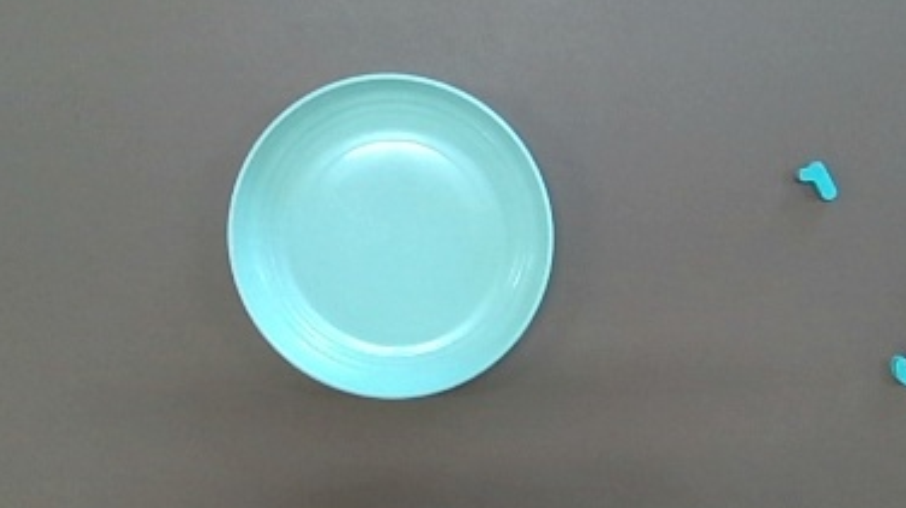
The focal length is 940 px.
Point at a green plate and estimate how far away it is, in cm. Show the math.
Location: (389, 201)
Opposite edges: (275, 121), (505, 351)
Span in pixels = √((505 - 275)² + (351 - 121)²) = 325 px
True span ≈ 19.7 cm
Depth = focal length · true span / span in pixels = 940 · 19.7 / 325 = 57.0 cm
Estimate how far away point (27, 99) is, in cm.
58.2
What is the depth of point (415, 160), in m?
0.579
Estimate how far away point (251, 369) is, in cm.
60.8
